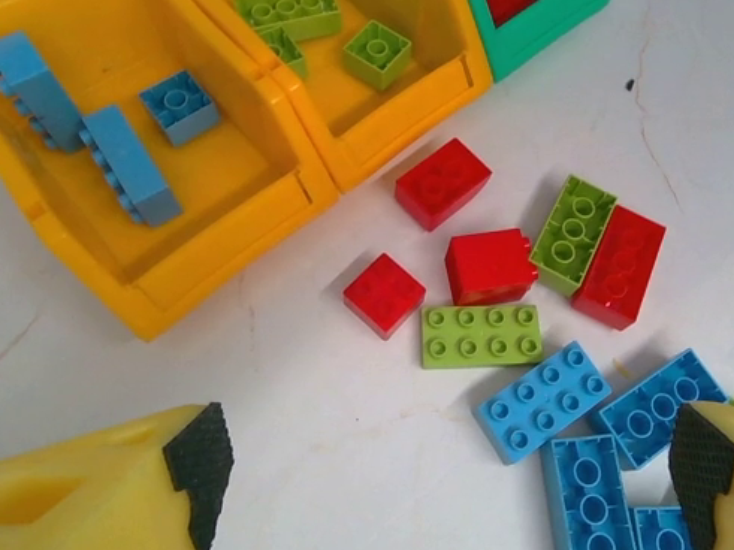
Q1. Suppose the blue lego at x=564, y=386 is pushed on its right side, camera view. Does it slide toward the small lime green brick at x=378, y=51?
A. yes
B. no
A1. A

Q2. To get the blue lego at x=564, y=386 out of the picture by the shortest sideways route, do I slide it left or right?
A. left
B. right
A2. B

